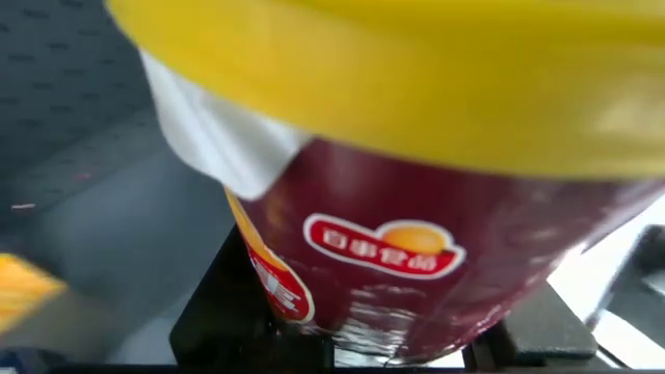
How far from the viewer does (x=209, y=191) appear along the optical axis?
34.4 cm

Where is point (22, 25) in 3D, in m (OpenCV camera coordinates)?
(-0.203, -0.108, 0.218)

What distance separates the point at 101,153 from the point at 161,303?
154 millimetres

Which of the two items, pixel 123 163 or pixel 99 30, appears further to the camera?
pixel 123 163

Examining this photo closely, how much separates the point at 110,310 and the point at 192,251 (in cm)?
7.6

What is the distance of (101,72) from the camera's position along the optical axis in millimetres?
271

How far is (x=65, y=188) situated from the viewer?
312 millimetres

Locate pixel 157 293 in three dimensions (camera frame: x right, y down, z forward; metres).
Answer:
(-0.149, 0.087, 0.285)

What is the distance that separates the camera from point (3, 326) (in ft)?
0.839

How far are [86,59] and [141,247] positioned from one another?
16.0 centimetres

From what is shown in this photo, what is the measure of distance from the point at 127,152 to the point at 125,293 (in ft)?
0.455

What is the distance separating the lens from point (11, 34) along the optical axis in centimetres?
21.7

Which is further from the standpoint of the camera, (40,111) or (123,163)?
(123,163)

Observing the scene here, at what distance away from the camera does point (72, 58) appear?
24.9 cm

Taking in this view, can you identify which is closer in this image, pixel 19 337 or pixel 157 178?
pixel 19 337

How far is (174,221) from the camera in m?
0.322

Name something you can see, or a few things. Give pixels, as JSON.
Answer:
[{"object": "can", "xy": [417, 259]}]

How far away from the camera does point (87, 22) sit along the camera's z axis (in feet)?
0.794
